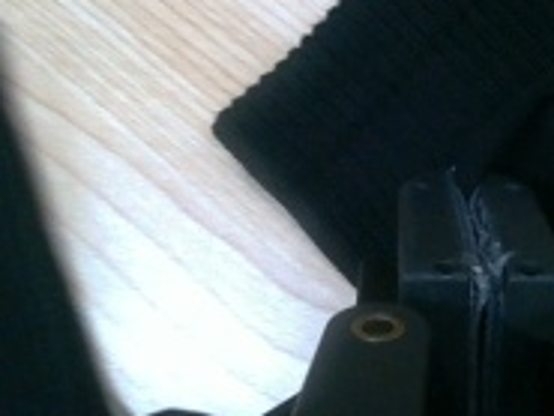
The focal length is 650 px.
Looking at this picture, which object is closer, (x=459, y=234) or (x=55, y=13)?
(x=459, y=234)

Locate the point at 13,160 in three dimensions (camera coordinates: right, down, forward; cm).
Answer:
(-5.4, -1.0, 14.7)

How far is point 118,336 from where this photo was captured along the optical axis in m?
0.14

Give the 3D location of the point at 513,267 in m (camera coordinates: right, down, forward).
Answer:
(0.028, 0.007, 0.074)

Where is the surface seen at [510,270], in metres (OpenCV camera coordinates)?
(0.028, 0.007, 0.074)

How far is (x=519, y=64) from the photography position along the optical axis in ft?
0.31

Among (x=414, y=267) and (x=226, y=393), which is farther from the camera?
(x=226, y=393)

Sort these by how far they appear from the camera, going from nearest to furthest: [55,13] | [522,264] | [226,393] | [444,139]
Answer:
1. [522,264]
2. [444,139]
3. [226,393]
4. [55,13]

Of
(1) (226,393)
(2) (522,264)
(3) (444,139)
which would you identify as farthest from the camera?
(1) (226,393)

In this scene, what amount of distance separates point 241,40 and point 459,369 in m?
0.08

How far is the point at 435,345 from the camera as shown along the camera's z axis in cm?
7.8

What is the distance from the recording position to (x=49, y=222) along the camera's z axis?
5.69 inches

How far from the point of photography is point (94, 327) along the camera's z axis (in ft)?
0.45

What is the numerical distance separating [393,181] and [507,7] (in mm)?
32

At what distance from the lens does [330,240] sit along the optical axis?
112 mm

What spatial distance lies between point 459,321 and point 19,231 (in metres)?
0.10

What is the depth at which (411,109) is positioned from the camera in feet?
0.33

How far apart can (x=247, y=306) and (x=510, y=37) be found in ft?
0.23

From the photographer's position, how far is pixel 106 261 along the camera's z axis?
13.9 cm

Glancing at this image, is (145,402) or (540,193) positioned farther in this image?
(145,402)

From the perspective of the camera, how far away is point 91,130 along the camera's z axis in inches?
5.67

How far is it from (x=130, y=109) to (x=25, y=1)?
0.04m

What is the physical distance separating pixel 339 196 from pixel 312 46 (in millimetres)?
39
